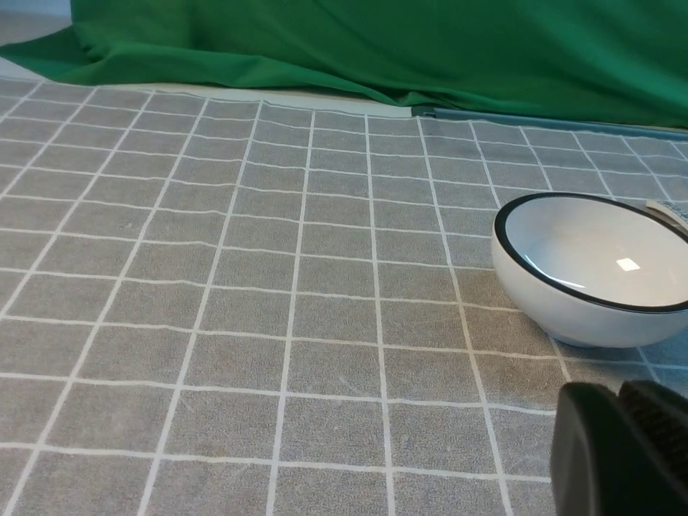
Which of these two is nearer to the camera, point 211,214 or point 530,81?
point 211,214

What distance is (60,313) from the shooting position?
33.7 centimetres

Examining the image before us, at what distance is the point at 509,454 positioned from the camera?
0.29m

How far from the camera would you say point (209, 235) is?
0.41 metres

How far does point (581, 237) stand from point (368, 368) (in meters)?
0.16

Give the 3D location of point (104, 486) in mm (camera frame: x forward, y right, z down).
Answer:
(256, -94, 89)

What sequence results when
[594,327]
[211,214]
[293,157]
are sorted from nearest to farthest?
[594,327]
[211,214]
[293,157]

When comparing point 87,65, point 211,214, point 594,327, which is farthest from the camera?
point 87,65

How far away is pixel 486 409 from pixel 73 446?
0.18m

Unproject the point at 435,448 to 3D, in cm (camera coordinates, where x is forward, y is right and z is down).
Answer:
(28.6, 4.1, 8.5)

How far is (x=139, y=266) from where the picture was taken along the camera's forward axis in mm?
375

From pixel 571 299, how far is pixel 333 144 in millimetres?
287

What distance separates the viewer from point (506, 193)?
1.628ft

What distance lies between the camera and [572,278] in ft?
1.24

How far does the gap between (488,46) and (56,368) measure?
46.9 centimetres

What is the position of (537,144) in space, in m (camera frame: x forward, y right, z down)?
(0.575, 0.172, -0.101)

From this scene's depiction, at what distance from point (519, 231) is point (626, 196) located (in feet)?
0.63

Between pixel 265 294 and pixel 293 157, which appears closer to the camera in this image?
pixel 265 294

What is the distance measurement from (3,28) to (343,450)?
0.62 metres

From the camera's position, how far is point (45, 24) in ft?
2.31

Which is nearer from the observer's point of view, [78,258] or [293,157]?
[78,258]

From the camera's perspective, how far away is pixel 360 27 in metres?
0.60

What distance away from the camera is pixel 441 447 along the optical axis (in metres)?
0.29
